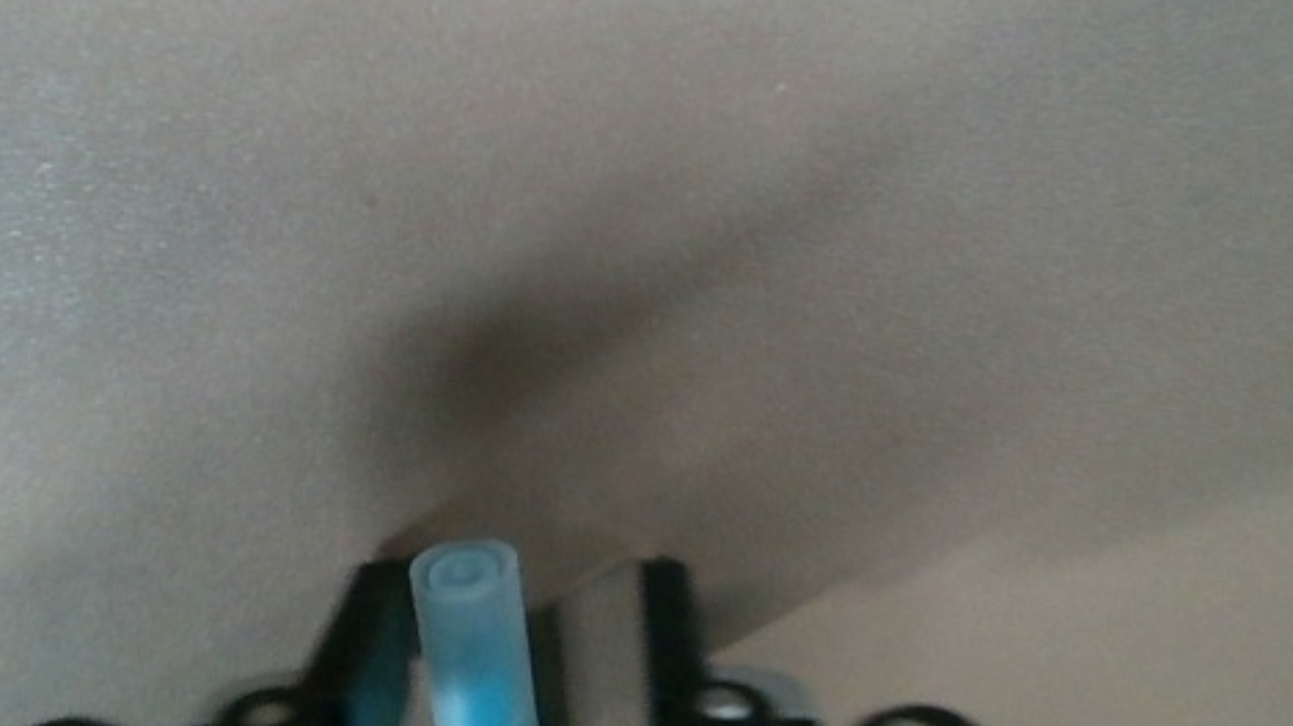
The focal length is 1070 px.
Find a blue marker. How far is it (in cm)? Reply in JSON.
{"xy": [466, 584], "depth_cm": 14.6}
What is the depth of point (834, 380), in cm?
14.8
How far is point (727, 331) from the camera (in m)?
0.146
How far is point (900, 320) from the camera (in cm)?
14.6
